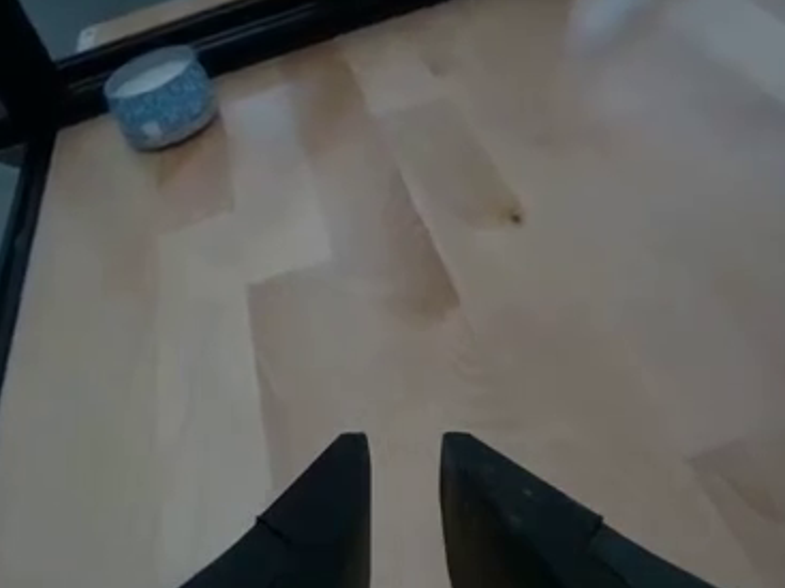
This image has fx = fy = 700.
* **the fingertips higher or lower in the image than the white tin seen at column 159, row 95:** Lower.
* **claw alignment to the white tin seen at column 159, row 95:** Left by 11.7 centimeters, up by 4.8 centimeters.
